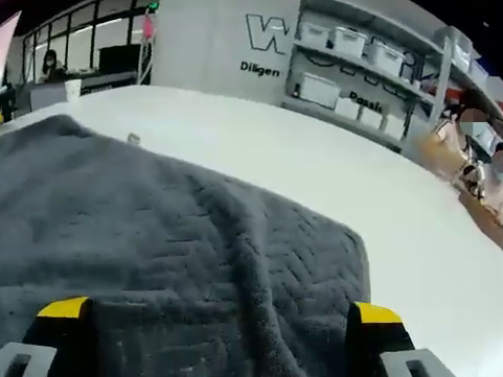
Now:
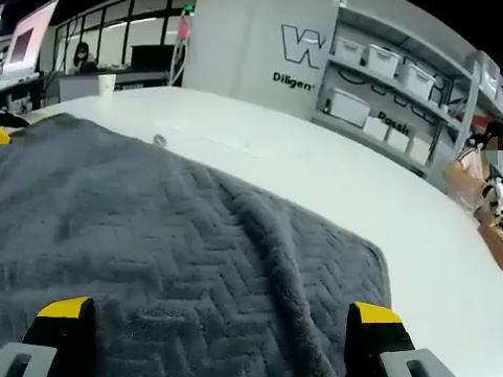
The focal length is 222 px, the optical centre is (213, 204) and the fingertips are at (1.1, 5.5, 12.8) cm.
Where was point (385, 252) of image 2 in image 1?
[362, 236]
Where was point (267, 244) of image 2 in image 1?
[233, 233]
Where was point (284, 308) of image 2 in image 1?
[246, 295]
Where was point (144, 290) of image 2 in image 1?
[111, 283]
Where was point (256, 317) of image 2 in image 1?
[219, 305]
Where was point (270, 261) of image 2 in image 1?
[235, 249]
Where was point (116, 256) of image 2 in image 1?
[87, 253]
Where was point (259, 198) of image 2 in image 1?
[228, 188]
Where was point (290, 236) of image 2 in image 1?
[257, 223]
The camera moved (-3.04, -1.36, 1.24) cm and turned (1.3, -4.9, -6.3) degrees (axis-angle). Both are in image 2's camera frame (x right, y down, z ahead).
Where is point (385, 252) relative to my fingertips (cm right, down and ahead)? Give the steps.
Match in image 1: (362, 236)
Lens distortion: too large to triangulate
Depth ≈ 21.6 cm
Right of the camera ≈ 21.8 cm
Down from the camera ≈ 6.1 cm
From the fingertips = (right, down, depth) − fingertips = (21.8, 6.1, 21.6) − (1.1, 5.5, 12.8) = (20.7, 0.6, 8.8) cm
If I closed now, would that point be between the fingertips? no
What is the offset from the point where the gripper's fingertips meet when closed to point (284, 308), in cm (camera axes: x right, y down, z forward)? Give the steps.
Match in image 1: (246, 295)
Lens distortion: too large to triangulate
Depth ≈ 13.6 cm
Right of the camera ≈ 4.9 cm
Down from the camera ≈ 7.2 cm
From the fingertips = (right, down, depth) − fingertips = (4.9, 7.2, 13.6) − (1.1, 5.5, 12.8) = (3.8, 1.7, 0.8) cm
If I closed now, would that point be between the fingertips? maybe
